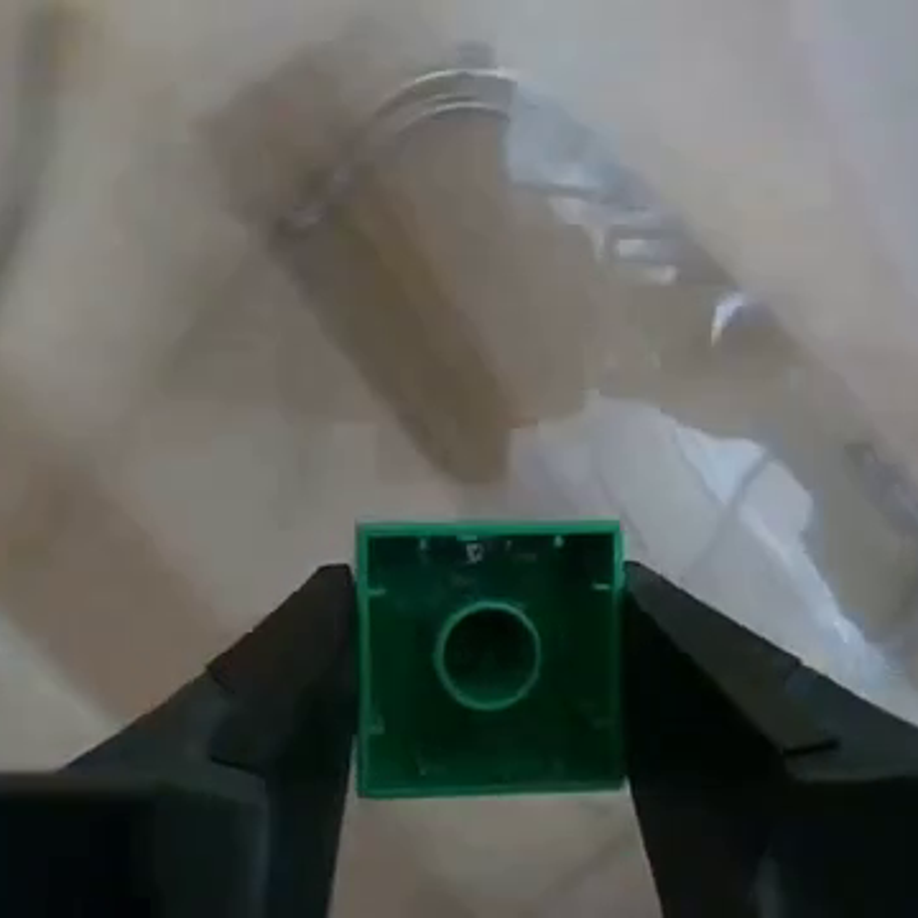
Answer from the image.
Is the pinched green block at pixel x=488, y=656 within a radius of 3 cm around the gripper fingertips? yep
